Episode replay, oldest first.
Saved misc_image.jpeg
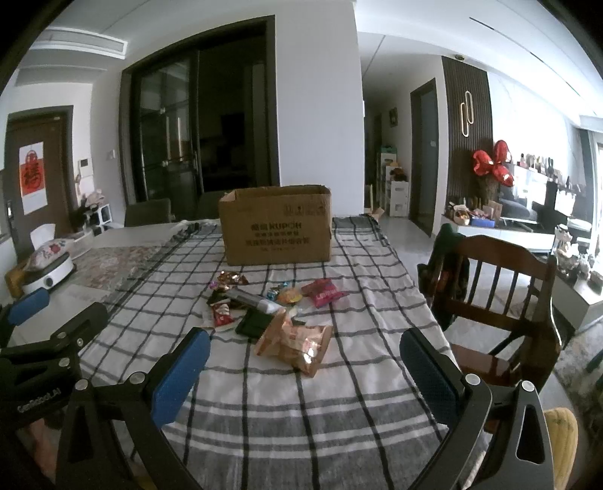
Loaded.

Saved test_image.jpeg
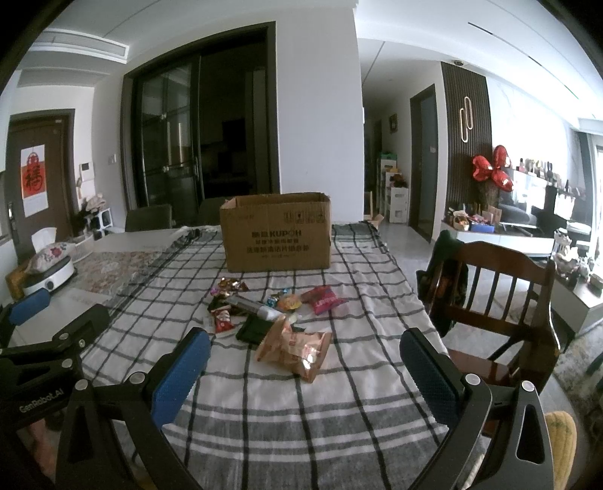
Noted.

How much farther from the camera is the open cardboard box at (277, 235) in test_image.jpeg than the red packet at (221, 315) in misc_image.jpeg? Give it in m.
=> 0.153 m
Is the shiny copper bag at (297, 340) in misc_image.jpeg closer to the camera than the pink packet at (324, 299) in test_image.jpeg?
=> yes
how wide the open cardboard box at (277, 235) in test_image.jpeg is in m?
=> 0.231 m
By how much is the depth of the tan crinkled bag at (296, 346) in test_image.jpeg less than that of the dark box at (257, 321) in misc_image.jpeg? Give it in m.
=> 0.064 m
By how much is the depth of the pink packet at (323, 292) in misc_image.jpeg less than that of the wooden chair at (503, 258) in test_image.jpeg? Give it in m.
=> 0.060 m
